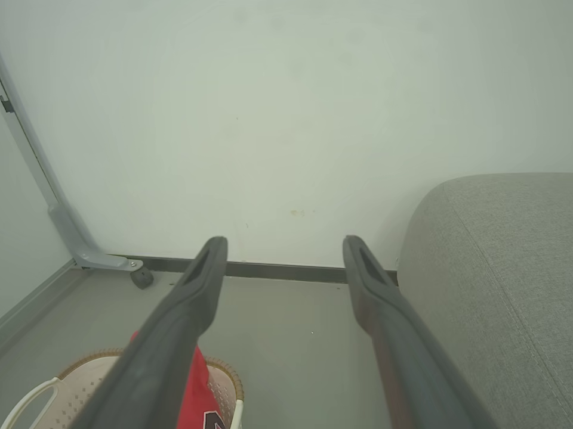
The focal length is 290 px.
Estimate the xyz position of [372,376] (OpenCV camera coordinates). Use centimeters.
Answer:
(16.0, 30.3, 50.3)

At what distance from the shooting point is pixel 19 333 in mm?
637

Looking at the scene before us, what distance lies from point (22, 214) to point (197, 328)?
0.82m

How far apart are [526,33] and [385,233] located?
15.99 inches

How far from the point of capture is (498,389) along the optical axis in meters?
0.21

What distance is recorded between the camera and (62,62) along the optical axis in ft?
1.92

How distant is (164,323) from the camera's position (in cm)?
7.1

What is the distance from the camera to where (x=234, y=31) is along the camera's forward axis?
0.50 metres

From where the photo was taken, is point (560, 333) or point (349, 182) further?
point (349, 182)

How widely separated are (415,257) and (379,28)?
370 mm

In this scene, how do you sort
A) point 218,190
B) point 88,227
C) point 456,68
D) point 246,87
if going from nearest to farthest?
point 456,68 < point 246,87 < point 218,190 < point 88,227

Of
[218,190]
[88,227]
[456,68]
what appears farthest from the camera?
[88,227]

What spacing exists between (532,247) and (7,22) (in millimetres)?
955

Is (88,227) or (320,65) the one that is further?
(88,227)

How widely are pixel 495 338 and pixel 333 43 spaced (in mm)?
473

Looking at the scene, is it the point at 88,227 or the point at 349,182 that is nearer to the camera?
the point at 349,182

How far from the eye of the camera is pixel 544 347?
20.3 centimetres

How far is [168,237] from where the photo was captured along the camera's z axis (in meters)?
0.76

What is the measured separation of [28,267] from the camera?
665mm

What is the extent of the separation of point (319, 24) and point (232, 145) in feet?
0.87

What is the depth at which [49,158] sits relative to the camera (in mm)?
706

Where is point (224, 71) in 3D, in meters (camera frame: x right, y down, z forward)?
(-0.111, -0.259, 0.537)

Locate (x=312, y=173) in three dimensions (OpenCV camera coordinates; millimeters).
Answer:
(55, -85, 596)
